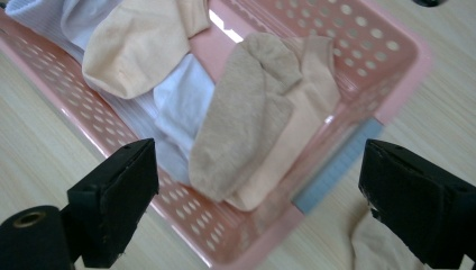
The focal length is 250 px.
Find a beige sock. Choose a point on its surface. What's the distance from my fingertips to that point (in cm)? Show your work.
Where the fingertips would meet: at (256, 149), depth ≈ 11.2 cm
Beige sock: at (250, 109), depth ≈ 23.3 cm
Ahead = object depth - fingertip depth = 23.3 - 11.2 = 12.1 cm
Right of the fingertips ≈ 0.4 cm
Down from the fingertips ≈ -3.0 cm
Straight-line distance = sqrt(ahead^2 + right^2 + down^2) = sqrt(12.1^2 + 0.4^2 + (-3.0)^2) = 12.5 cm
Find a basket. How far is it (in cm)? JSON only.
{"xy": [381, 53], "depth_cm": 19.7}
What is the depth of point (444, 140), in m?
0.243
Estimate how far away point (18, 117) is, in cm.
26.5
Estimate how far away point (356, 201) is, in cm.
23.8
